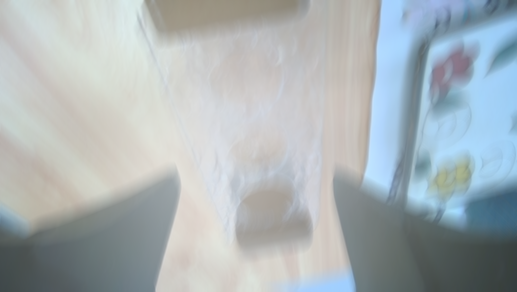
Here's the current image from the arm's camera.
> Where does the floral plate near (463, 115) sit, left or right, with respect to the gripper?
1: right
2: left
1
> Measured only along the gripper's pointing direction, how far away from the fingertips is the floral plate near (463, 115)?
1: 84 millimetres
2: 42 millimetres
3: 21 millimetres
1
